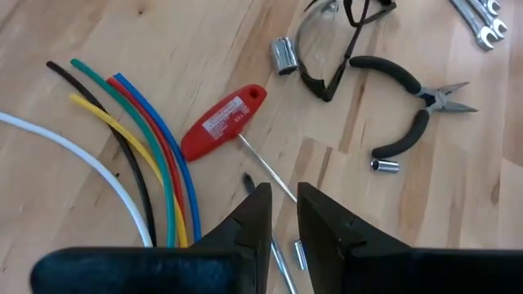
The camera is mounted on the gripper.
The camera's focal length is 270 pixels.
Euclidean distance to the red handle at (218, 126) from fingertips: 9.3cm.
